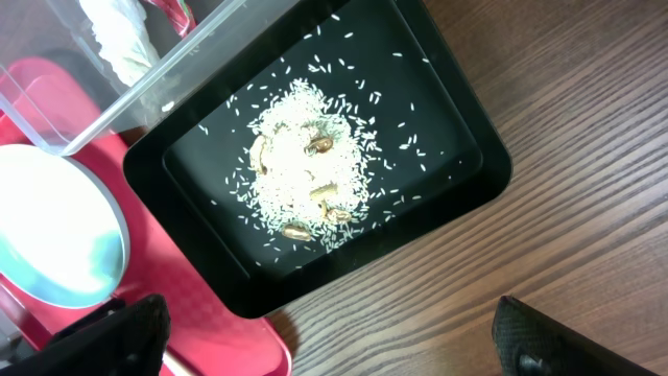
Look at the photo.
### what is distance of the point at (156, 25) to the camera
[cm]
Around 27.6 cm.

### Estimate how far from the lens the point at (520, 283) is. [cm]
Estimated at 29.9 cm.

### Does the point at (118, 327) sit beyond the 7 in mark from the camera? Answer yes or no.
no

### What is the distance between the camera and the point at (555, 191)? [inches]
Approximately 10.7 in.

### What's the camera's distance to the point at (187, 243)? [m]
Depth: 0.306 m.

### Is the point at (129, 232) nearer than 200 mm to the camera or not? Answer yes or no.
no

